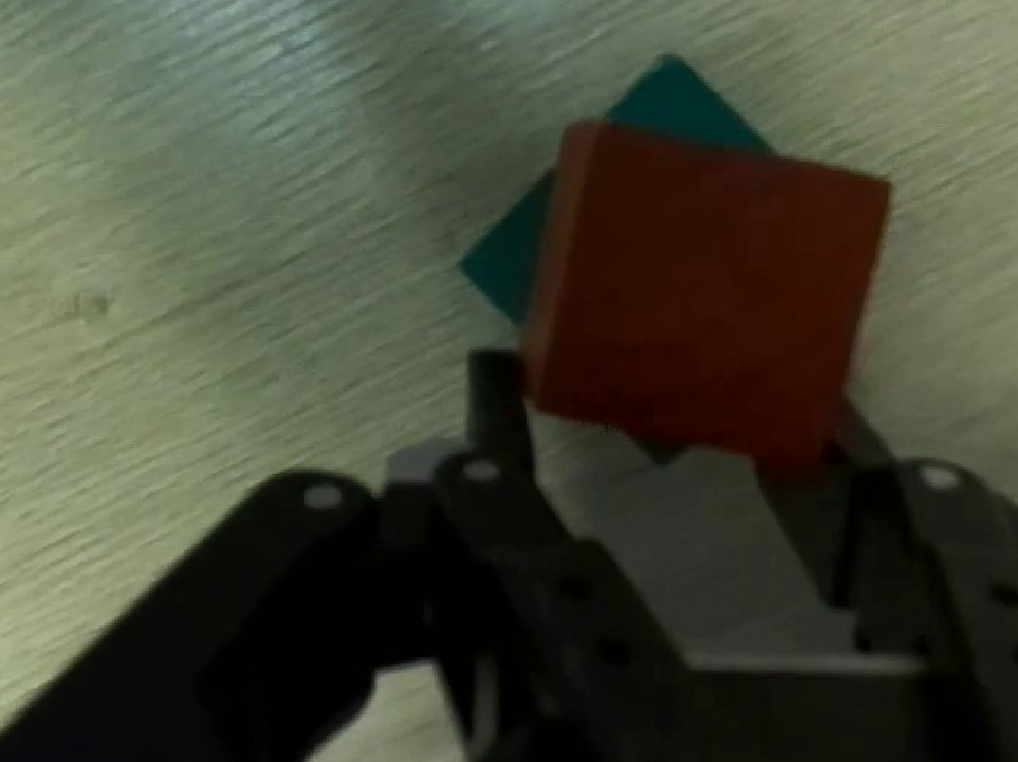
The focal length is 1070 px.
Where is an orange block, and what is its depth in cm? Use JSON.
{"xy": [709, 244], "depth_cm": 15.3}
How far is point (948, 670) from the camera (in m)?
0.090
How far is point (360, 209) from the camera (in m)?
0.232
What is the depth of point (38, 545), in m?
0.245
